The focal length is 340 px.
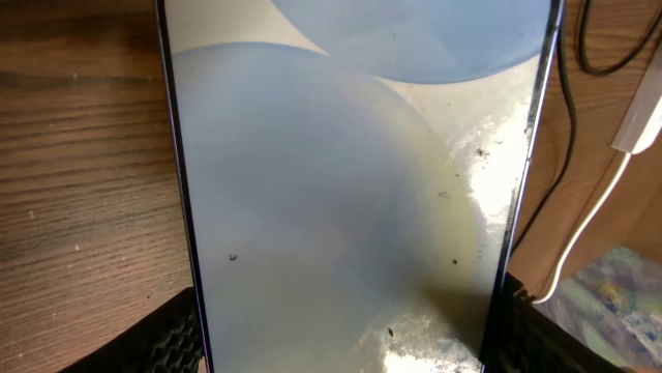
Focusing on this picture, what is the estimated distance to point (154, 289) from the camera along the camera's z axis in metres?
0.176

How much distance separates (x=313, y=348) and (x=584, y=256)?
70.4cm

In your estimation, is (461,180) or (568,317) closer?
(461,180)

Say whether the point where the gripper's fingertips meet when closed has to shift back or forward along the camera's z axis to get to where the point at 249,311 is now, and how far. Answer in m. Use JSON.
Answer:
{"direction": "back", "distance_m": 0.019}

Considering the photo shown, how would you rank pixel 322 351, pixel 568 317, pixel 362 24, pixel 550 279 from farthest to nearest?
pixel 568 317, pixel 550 279, pixel 322 351, pixel 362 24

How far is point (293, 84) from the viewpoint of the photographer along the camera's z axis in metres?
0.062

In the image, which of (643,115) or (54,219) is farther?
(643,115)

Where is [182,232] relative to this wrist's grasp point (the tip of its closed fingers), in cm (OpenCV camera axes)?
(-7.4, -1.1, 7.4)

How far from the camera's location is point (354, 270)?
76 millimetres

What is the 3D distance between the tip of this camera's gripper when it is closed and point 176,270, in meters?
0.116

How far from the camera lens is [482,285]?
8.1 centimetres

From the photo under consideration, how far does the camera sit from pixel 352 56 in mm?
62

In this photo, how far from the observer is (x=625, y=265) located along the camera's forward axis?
0.737m

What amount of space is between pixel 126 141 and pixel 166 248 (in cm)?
5.8

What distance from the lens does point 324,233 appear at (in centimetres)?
7.2

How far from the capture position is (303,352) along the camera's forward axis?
0.081 meters

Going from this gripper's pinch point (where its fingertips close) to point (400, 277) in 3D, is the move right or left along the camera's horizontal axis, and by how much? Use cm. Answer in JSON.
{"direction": "right", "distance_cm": 1.7}

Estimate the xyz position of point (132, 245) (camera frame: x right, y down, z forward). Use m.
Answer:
(-0.094, 0.027, 0.158)

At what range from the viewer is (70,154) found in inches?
5.06

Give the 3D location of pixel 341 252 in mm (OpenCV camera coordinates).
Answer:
(2, 14, 74)

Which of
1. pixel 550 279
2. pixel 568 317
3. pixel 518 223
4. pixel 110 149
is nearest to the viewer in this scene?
pixel 110 149

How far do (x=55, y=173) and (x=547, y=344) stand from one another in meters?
0.166

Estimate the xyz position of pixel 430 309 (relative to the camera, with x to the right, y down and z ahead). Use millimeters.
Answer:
(24, 29, 81)

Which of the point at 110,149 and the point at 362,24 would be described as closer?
the point at 362,24

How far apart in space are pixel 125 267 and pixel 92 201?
3.9 cm

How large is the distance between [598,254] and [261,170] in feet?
2.650

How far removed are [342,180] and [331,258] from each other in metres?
0.018
